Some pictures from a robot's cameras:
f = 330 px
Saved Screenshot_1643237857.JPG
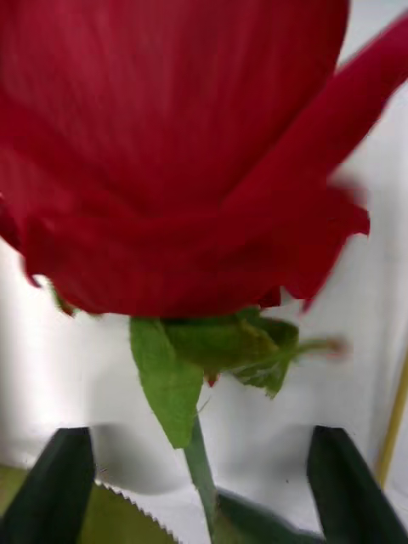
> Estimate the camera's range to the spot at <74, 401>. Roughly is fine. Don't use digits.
twelve centimetres
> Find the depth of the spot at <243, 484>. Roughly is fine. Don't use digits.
eleven centimetres
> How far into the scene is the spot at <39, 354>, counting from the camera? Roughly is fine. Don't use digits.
twelve centimetres
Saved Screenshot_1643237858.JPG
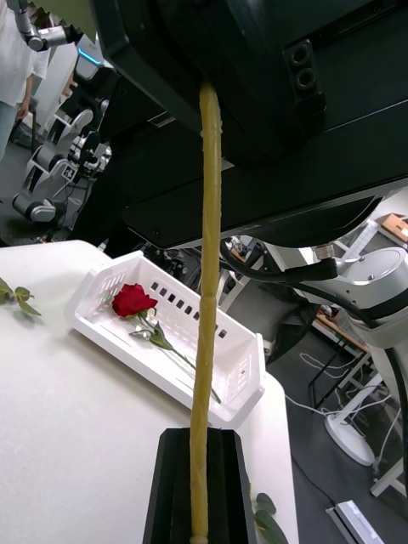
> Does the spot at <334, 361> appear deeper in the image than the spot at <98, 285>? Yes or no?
yes
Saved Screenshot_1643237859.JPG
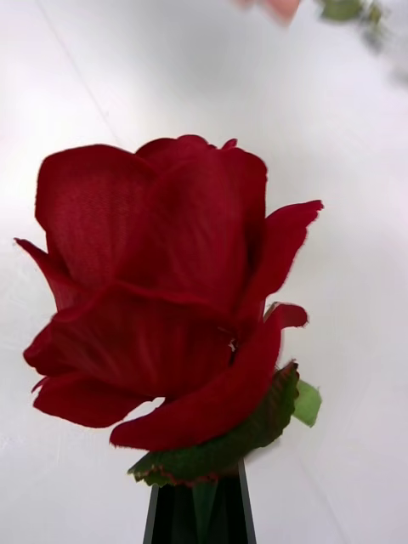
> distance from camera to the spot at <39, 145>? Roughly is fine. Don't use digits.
twenty-nine centimetres
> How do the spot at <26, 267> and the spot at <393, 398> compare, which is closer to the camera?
the spot at <26, 267>
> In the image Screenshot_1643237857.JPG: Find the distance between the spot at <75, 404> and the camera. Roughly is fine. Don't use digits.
twelve centimetres
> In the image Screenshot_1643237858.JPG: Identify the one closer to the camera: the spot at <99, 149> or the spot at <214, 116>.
the spot at <214, 116>
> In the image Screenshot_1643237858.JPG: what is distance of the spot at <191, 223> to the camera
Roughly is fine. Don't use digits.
twelve centimetres
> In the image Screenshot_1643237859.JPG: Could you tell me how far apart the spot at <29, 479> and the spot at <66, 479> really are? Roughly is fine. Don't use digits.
two centimetres
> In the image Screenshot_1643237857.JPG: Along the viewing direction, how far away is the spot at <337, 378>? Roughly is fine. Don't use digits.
ten centimetres
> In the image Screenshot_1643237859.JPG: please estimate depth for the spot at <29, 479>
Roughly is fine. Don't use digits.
twenty-one centimetres
